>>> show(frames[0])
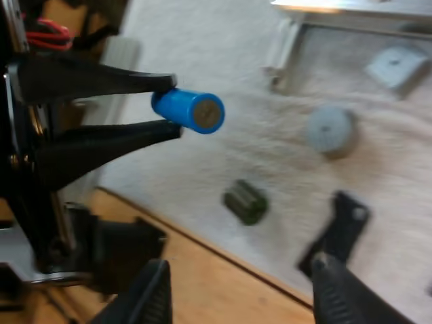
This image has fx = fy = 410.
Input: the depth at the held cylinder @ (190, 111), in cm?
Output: 19
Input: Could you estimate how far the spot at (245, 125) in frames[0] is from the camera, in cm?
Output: 53
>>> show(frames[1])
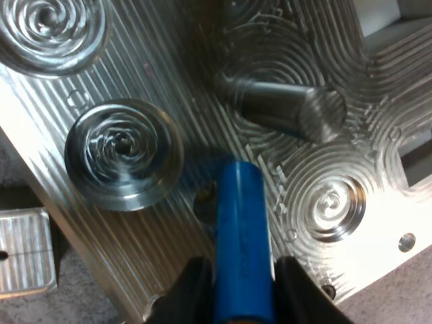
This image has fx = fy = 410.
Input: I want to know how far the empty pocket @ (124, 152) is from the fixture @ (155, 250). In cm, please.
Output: 4
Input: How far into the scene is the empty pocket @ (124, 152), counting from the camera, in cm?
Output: 15
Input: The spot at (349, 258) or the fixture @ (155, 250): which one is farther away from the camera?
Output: spot at (349, 258)
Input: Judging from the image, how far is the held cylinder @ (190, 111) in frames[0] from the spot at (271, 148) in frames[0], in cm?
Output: 32
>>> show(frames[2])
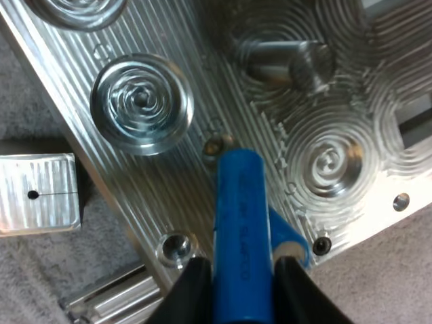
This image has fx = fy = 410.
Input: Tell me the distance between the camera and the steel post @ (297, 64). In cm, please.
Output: 13
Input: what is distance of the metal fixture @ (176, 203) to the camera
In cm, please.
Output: 18
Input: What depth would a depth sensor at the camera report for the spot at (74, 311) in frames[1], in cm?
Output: 22
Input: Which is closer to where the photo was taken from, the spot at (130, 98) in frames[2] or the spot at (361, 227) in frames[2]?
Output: spot at (130, 98) in frames[2]
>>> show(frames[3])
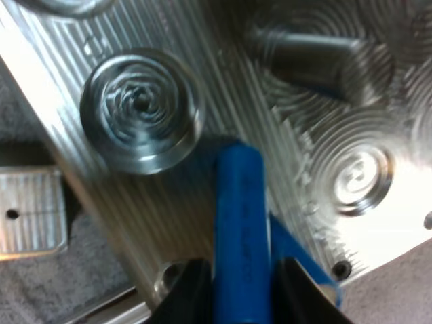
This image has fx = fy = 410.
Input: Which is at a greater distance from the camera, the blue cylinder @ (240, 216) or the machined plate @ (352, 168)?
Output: machined plate
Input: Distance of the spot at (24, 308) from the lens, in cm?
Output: 21
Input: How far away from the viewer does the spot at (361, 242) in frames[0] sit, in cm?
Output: 40
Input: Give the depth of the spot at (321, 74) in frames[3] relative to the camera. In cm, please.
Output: 11
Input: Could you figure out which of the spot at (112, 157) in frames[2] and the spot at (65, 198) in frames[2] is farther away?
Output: spot at (65, 198) in frames[2]
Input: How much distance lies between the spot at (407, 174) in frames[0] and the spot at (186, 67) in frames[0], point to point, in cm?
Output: 37
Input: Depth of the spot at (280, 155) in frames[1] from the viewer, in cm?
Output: 17
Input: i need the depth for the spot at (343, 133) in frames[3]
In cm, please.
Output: 16
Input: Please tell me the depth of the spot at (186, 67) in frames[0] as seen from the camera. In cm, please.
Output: 63
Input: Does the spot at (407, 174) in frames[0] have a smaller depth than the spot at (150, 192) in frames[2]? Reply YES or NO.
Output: NO
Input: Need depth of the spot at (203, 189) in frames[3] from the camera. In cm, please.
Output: 15
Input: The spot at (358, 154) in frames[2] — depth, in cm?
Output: 20
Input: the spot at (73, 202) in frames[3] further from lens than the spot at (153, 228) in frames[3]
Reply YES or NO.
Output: YES
